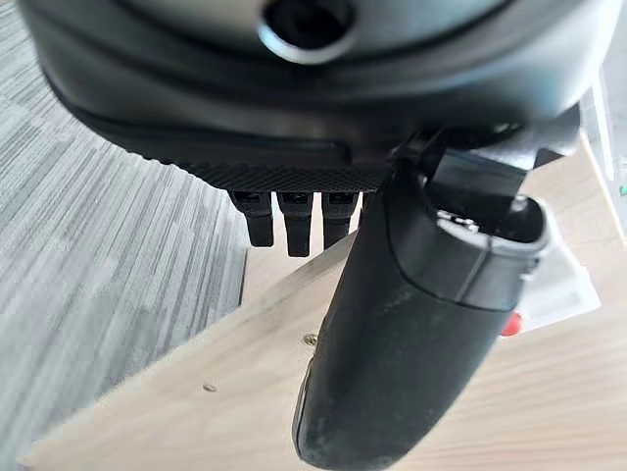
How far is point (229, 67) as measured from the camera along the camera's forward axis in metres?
0.045

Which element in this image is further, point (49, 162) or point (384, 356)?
point (49, 162)

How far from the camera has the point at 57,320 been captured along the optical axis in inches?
24.52

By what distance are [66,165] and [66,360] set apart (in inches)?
20.34

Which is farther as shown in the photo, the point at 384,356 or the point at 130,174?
the point at 130,174

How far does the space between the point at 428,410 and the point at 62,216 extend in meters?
0.946

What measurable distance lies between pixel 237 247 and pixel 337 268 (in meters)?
1.061

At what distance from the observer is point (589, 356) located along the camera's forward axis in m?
0.126

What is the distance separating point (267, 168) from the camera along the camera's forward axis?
78mm

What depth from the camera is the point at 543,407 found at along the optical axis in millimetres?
145

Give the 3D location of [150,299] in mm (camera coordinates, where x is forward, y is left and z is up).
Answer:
(789, 467, -140)

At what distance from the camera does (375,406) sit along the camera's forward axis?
0.068 m

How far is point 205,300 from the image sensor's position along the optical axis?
90.8cm

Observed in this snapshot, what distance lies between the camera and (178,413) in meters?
0.222

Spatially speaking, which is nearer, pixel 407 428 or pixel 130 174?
pixel 407 428

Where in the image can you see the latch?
[563,288]

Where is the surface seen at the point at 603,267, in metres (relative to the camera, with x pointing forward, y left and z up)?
(0.113, -0.106, -0.008)
